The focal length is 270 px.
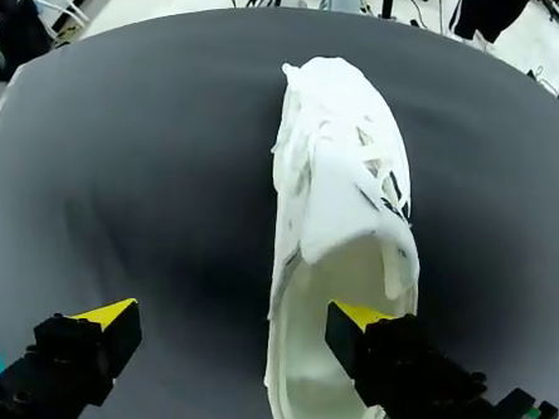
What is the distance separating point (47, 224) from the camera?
0.256 metres

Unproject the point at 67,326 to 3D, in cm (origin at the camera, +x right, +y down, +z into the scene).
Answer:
(-6.2, 3.7, 5.6)

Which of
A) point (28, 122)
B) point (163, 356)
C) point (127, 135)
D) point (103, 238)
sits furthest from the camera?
point (28, 122)

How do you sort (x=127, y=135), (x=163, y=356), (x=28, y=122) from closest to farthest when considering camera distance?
1. (x=163, y=356)
2. (x=127, y=135)
3. (x=28, y=122)

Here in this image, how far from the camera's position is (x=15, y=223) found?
0.268m

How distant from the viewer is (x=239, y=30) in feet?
0.922

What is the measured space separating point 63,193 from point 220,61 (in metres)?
0.265

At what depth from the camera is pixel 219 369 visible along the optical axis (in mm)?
200

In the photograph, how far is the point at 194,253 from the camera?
22.5 cm

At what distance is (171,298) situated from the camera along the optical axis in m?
0.218

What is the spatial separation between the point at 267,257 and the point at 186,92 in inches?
7.94

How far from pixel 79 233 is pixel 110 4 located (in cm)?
288.2

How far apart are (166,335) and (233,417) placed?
10.2cm

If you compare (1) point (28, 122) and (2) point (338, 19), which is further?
(1) point (28, 122)

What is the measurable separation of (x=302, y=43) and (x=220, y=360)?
1.110 ft

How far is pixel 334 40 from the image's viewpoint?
0.261m

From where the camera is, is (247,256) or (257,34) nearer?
(247,256)

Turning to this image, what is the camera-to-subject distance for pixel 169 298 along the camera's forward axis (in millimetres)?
218

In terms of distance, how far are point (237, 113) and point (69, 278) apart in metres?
0.273

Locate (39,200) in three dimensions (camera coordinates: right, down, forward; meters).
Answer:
(-0.341, -0.011, 0.267)

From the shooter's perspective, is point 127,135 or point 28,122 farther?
point 28,122

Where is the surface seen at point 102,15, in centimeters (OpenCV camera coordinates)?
(-159.1, -188.9, 160.5)

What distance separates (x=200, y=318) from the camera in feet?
0.694
